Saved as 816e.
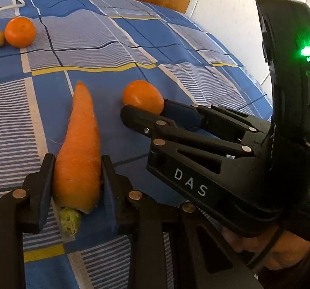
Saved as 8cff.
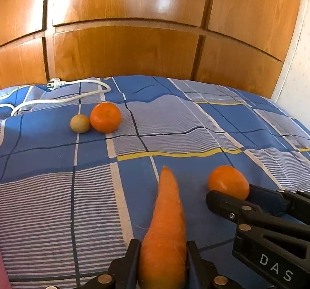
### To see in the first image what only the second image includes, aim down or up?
up

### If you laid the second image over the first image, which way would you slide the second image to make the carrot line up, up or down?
up

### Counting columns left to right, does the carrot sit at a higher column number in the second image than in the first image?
yes

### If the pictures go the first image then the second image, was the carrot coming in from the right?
no

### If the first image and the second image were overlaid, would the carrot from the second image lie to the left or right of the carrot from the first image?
right

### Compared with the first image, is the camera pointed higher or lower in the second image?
higher

